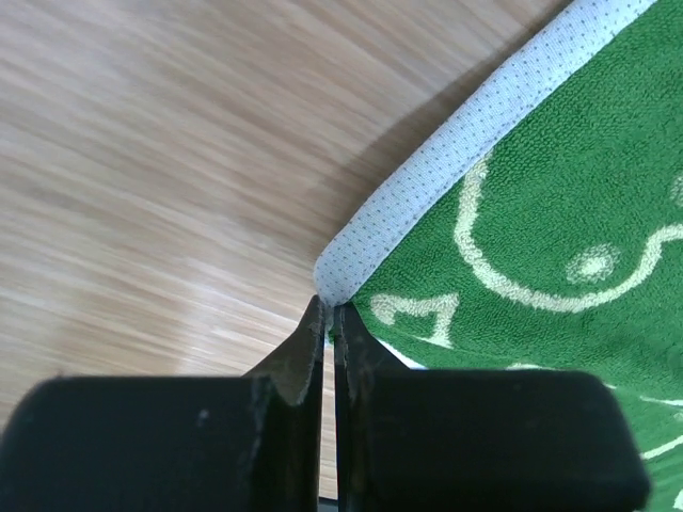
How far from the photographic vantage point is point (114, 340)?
176 millimetres

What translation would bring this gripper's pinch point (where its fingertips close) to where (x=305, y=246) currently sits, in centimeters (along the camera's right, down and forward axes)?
(-1.0, -2.2, 0.6)

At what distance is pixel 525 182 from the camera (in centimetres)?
14.2

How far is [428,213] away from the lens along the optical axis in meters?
0.143

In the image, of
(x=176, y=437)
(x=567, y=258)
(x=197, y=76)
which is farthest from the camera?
(x=567, y=258)

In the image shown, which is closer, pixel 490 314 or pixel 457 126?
pixel 457 126

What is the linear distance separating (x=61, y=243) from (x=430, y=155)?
13.0cm

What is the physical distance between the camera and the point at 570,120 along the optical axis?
0.132m

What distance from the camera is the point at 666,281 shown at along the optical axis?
0.176m

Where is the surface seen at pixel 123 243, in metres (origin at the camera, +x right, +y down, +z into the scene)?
(-0.078, -0.005, 0.148)

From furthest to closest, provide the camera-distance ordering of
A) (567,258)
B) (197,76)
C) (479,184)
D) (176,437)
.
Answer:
1. (567,258)
2. (479,184)
3. (197,76)
4. (176,437)

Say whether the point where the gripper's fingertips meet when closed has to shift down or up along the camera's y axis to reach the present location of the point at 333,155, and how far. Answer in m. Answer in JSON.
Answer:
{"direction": "up", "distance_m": 0.051}

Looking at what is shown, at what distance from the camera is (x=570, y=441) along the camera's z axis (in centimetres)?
3.1

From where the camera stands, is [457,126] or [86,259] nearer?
[457,126]

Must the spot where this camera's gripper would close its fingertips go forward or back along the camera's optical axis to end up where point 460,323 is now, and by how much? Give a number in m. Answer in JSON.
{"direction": "forward", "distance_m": 0.022}

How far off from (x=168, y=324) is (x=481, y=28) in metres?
0.155

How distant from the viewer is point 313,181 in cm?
14.0

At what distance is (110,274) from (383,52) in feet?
0.404

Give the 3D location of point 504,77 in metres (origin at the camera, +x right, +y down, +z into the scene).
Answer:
(0.047, -0.053, 0.121)

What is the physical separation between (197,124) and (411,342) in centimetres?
11.4

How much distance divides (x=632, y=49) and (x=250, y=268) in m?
0.142

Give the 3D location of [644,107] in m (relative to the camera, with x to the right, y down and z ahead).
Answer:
(0.096, -0.048, 0.132)

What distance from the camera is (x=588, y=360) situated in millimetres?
193

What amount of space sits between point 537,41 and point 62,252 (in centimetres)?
16.8

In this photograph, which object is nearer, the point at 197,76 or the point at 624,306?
the point at 197,76

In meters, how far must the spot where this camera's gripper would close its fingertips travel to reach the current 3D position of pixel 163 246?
0.065

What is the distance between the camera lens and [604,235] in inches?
6.29
